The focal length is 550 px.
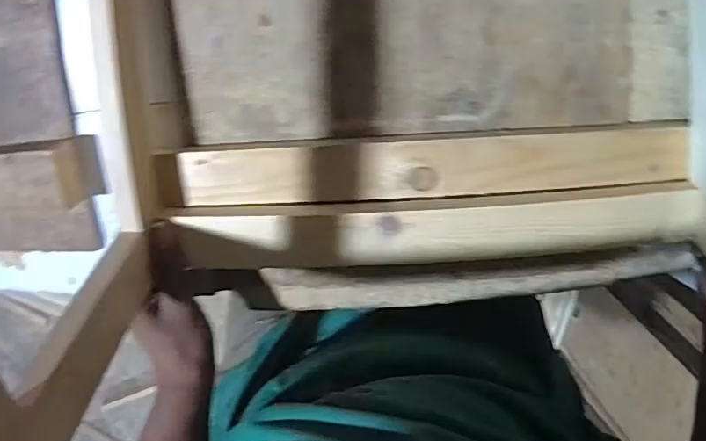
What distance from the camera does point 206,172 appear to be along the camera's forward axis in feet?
1.22

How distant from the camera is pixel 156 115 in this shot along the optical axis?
0.36 metres

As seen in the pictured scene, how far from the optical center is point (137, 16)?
335mm

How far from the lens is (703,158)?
0.33 m

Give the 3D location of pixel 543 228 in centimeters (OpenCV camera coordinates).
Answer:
(13.1, 0.8, 36.3)

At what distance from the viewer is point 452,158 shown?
1.178 feet

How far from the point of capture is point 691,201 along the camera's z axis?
1.126 feet

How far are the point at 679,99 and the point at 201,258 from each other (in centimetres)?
37.0

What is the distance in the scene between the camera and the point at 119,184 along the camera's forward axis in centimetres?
33.9

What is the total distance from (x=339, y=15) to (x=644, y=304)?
0.94m

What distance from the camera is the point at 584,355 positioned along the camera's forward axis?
3.961 feet

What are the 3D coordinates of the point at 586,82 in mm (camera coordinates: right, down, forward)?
(166, -93, 353)

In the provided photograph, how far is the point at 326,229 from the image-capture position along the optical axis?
0.36 metres

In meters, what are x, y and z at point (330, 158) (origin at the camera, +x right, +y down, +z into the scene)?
(-0.015, -0.041, 0.359)
